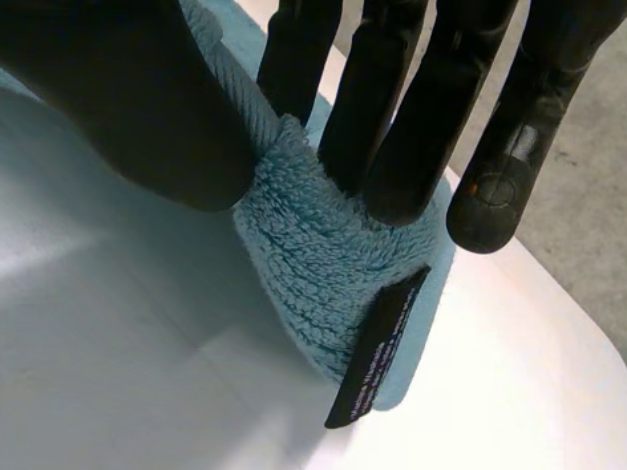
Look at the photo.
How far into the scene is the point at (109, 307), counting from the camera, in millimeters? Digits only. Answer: 172
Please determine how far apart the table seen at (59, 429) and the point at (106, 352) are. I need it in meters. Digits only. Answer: 0.028
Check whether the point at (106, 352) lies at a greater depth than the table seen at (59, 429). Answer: yes
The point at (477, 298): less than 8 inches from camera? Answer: no
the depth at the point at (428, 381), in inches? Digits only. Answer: 11.0
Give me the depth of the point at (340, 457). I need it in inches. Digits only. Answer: 7.8
